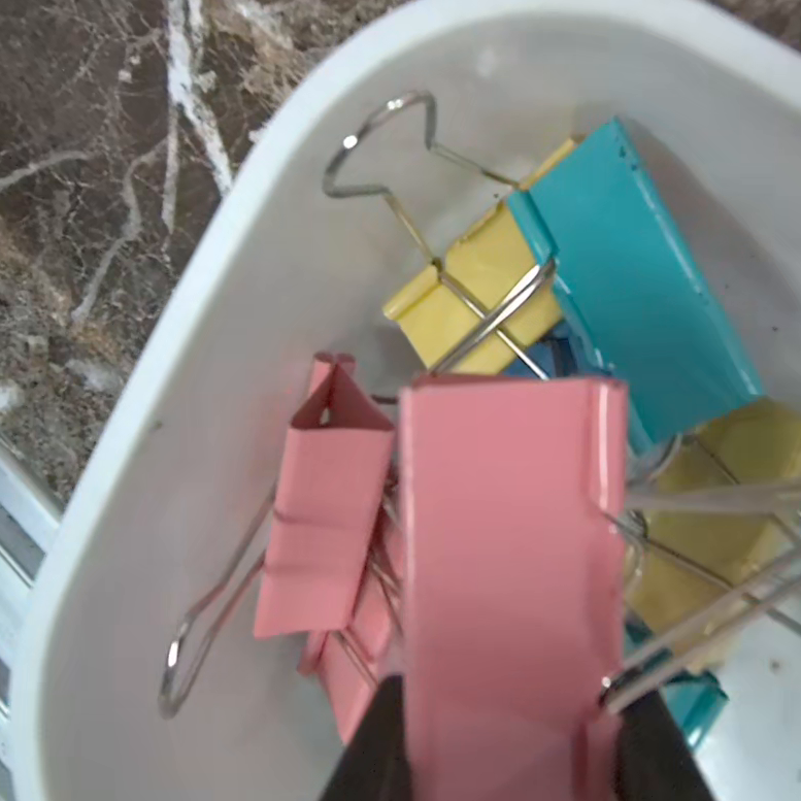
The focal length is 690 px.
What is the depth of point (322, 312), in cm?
12.6
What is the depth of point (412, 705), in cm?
7.9
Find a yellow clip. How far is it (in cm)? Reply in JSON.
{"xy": [486, 261], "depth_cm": 13.7}
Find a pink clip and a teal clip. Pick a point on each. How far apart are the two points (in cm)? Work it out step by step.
Pink clip: at (513, 695), depth ≈ 7.9 cm
Teal clip: at (644, 316), depth ≈ 12.1 cm
Gap in the image plane ≈ 4.7 cm
Depth gap = 12.1 - 7.9 = 4.2 cm
Distance = √(gap in the image plane² + depth gap²) = √(4.7² + 4.2²) = 6.3 cm
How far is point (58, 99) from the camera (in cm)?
18.0
